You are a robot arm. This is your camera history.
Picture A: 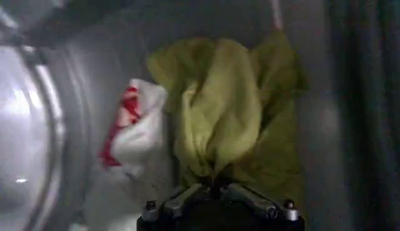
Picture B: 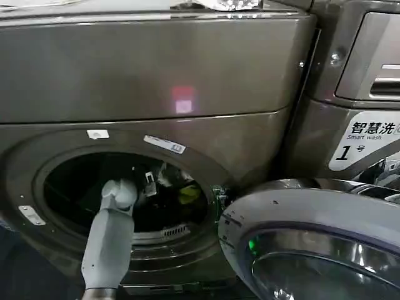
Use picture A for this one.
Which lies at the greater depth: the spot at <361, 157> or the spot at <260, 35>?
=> spot at <260, 35>
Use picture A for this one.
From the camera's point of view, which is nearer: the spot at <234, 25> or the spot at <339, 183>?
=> spot at <339, 183>
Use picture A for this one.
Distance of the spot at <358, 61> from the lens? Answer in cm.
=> 17.8
